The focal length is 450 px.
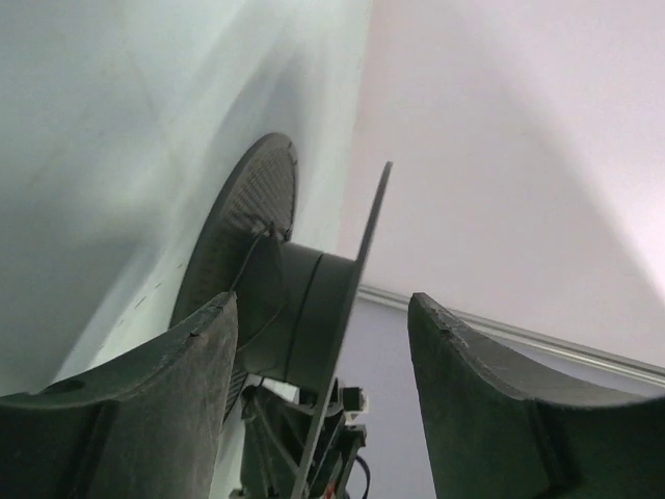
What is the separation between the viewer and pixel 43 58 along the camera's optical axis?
0.267ft

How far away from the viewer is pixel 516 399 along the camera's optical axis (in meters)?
0.065

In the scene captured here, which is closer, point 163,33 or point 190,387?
point 190,387

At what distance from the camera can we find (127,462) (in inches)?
2.49

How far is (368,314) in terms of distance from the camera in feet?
3.441

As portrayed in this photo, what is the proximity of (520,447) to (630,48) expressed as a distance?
563 mm

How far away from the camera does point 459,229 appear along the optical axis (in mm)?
786

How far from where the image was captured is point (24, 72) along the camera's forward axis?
3.08 inches

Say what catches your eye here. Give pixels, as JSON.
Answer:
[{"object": "thin wire", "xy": [244, 265]}]

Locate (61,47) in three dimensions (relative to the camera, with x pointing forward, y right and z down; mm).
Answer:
(85, -52, -39)

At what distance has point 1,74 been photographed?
0.242 ft

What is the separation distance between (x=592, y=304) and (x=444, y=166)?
44.9cm

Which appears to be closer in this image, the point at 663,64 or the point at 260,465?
the point at 260,465

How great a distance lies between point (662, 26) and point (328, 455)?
523 millimetres

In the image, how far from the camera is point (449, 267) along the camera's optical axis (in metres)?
0.893

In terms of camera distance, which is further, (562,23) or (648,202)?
(648,202)

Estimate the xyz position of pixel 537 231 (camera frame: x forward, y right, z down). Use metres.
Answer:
(0.742, 0.340, -0.030)

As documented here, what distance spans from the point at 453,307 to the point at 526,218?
339 mm
